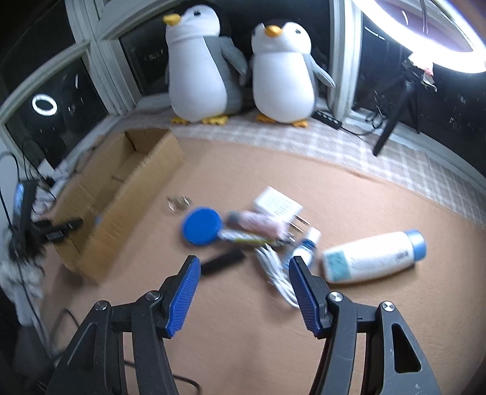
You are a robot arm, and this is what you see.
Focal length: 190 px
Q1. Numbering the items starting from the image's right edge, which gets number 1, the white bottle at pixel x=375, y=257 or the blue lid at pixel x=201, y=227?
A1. the white bottle

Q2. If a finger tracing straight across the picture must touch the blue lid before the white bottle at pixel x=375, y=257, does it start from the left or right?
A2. left

